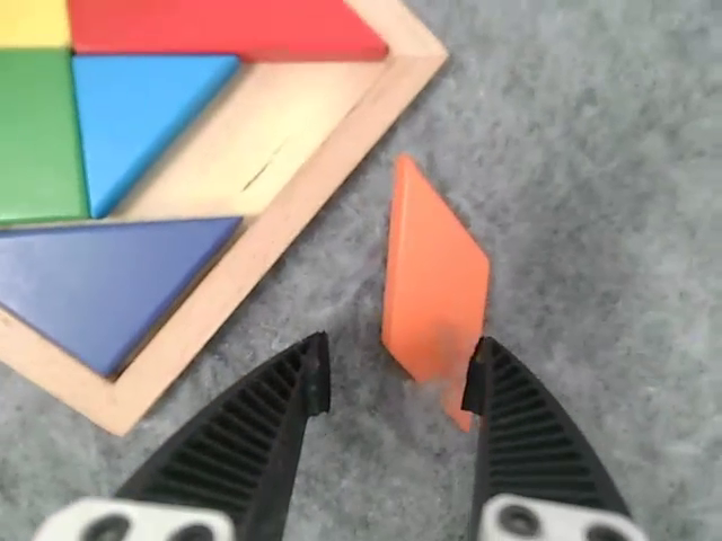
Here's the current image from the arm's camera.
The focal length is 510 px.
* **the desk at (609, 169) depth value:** 14.7 cm.
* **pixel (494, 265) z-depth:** 14.3 cm.
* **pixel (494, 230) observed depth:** 14.2 cm.
